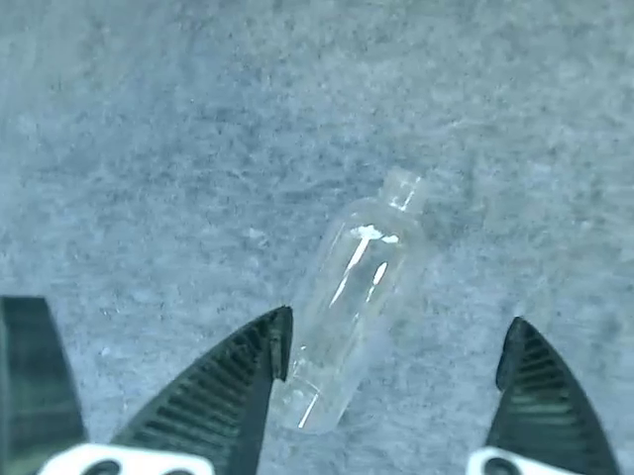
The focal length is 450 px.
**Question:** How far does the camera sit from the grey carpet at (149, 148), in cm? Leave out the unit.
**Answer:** 23.3

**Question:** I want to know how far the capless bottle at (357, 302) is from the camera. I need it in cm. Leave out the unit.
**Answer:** 20.3

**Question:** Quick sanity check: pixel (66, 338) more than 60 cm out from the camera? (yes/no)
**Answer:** No.

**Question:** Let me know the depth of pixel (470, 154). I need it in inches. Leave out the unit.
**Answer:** 7.3

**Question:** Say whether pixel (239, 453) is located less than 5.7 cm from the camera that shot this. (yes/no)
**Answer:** No.

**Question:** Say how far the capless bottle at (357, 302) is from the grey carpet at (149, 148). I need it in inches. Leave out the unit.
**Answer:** 5.3

